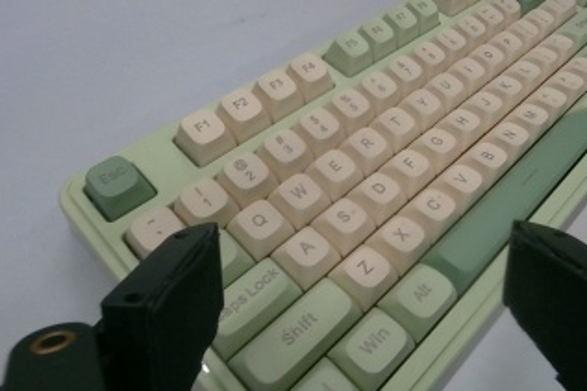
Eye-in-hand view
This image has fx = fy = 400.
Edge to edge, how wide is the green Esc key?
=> 1.8 cm
